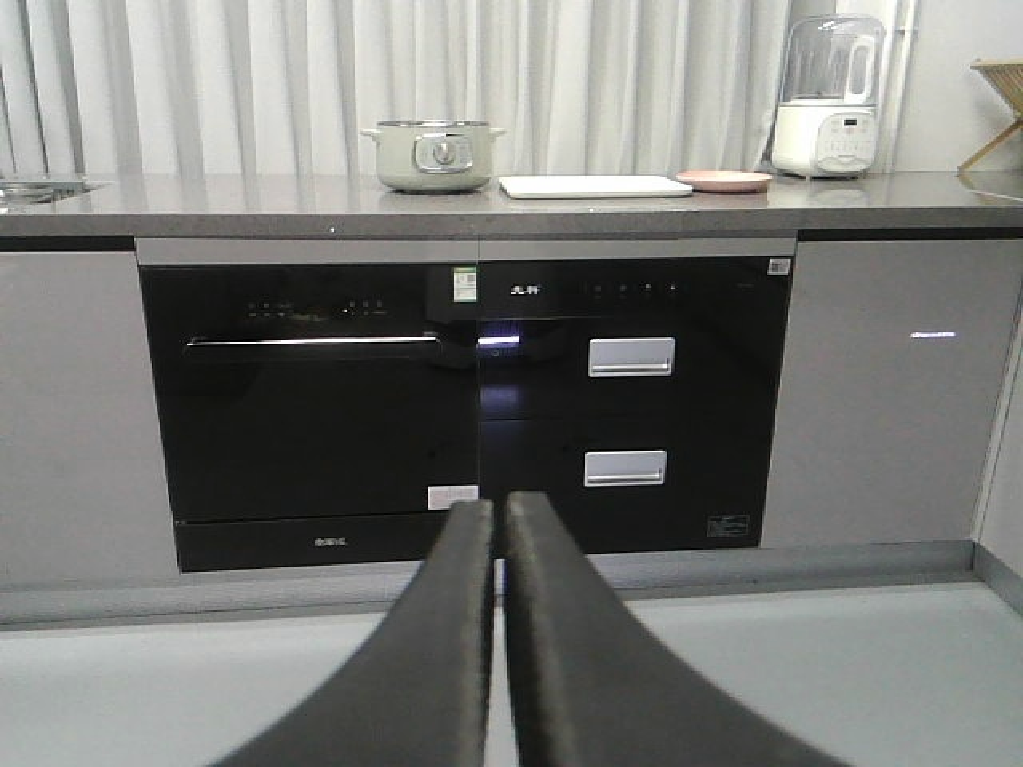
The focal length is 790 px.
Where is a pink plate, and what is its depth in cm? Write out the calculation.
Position in the image: (700, 179)
Edges: (678, 179), (766, 183)
Span in the image = sqrt((766 - 678)^2 + (183 - 179)^2) = 88 px
Physical span ≈ 18.0 cm
Depth = focal length * physical span / span in the image = 790 * 18.0 / 88 = 161.6 cm
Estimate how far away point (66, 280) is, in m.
1.37
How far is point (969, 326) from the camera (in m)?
1.55
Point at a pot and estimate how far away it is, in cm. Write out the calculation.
Position in the image: (424, 155)
Edges: (432, 120), (432, 190)
Span in the image = 190 - 120 = 70 px
Physical span ≈ 13.7 cm
Depth = focal length * physical span / span in the image = 790 * 13.7 / 70 = 154.6 cm
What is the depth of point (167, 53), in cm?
189.2
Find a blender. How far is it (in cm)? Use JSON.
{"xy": [825, 127], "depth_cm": 182.4}
